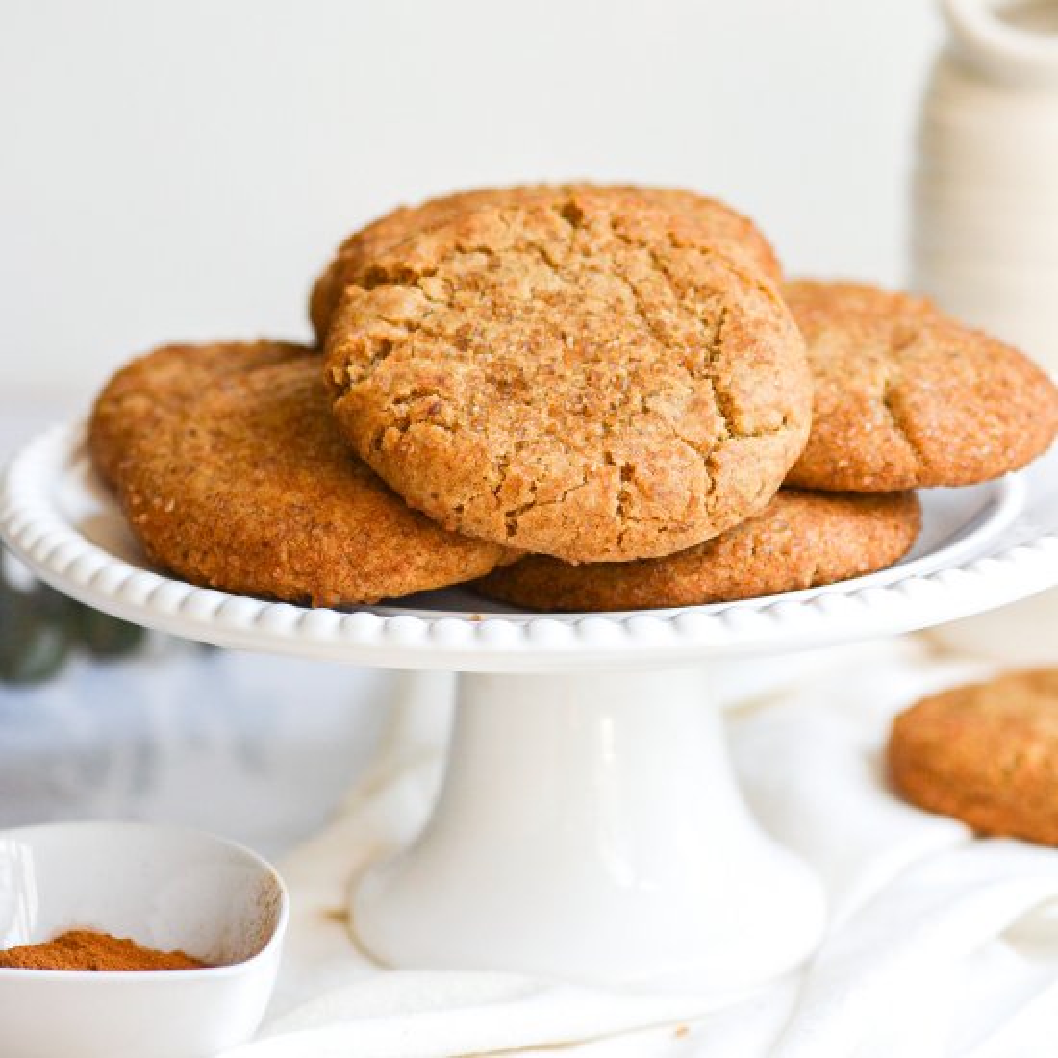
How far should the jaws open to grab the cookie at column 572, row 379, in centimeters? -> 8.8
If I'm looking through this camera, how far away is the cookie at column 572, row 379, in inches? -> 20.1
